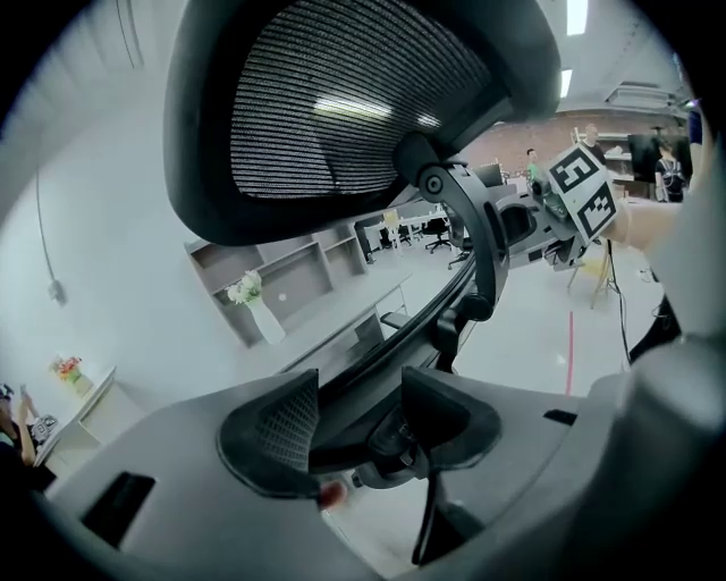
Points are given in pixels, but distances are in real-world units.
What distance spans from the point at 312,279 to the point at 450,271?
199.6 centimetres

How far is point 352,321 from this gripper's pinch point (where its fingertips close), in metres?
0.669

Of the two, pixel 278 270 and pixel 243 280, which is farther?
pixel 278 270

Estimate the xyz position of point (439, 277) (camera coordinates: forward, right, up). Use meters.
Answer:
(2.236, 1.056, 0.156)

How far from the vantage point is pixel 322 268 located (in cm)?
105.9

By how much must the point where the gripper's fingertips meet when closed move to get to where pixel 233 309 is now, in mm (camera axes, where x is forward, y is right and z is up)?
(624, -654, -49)

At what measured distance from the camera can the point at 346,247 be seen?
1.171 m

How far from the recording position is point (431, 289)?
203.3cm

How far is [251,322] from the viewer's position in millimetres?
797

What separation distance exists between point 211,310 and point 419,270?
101.07 inches

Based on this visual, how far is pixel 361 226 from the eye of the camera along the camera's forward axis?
3755 millimetres

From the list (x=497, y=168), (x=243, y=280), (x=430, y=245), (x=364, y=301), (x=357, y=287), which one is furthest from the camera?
(x=430, y=245)

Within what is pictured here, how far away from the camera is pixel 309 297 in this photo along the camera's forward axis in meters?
1.064

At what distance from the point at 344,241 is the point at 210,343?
1005 millimetres

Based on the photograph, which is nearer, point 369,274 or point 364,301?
point 364,301

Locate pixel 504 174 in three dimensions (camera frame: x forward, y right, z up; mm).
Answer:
(1639, 1886, 1532)

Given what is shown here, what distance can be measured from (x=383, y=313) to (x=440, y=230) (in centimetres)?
261.8

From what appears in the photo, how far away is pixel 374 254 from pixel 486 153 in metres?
4.199

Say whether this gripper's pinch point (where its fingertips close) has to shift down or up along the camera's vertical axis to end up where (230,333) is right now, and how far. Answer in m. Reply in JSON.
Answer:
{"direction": "down", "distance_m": 0.179}

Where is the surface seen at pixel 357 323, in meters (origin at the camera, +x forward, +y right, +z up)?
(0.811, -0.023, -0.170)

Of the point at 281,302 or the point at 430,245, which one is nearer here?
the point at 281,302

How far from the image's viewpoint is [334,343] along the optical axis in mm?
731

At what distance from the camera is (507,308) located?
4.561 ft

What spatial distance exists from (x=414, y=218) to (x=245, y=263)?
2951 millimetres

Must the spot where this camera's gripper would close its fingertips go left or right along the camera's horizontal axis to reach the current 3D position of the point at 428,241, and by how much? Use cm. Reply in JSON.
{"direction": "right", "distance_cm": 152.7}

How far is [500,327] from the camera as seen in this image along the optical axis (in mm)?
1253

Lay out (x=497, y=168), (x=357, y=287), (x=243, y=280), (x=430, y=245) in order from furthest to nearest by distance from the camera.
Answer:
(x=430, y=245) > (x=497, y=168) > (x=357, y=287) > (x=243, y=280)
